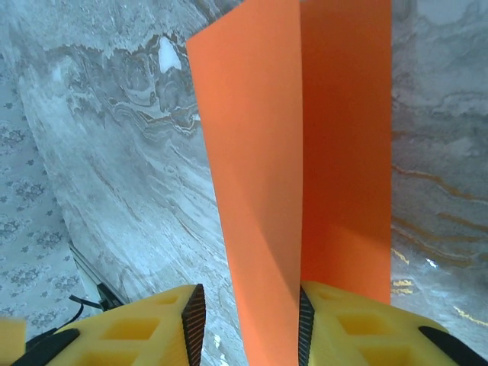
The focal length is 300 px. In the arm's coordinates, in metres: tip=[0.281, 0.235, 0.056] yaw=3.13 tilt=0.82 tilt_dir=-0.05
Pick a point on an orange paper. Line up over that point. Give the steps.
Orange paper: pixel (331, 171)
Going straight down, the gripper lands at: (321, 243)
Offset right in the image: about 0.001 m
Offset up in the image: about 0.031 m
Image right, in the arm's axes = (cos(yaw), sin(yaw)) = (cos(3.13), sin(3.13)) = (-1.000, 0.012)
Image up, in the arm's axes = (-sin(yaw), cos(yaw)) = (-0.012, -1.000)
Move = offset right * image right + offset up * image up = 0.001 * (-1.000, 0.012) + 0.031 * (-0.012, -1.000) = (-0.001, -0.031) m
Target = tip + move = (0.281, 0.235) + (-0.001, -0.031) = (0.280, 0.204) m
Length of the move = sqrt((-0.001)^2 + (-0.031)^2) = 0.031 m
Already lined up (within 0.02 m)? 0.031 >= 0.02, so no
